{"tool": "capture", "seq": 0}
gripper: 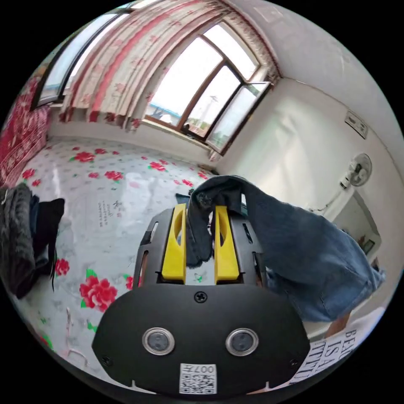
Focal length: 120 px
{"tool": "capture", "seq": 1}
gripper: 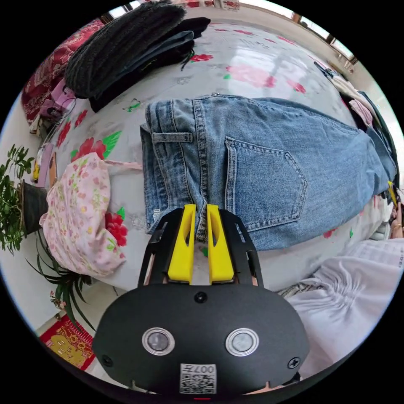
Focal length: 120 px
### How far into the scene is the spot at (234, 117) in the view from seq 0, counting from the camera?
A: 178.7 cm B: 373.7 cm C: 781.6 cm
A

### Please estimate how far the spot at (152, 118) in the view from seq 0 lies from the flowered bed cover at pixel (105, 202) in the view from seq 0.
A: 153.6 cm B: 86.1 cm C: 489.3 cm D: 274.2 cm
A

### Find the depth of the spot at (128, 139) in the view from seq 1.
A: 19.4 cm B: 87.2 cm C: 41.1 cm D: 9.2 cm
A

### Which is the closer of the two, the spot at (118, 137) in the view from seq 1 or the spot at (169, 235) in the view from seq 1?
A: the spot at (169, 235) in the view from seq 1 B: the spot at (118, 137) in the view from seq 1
A

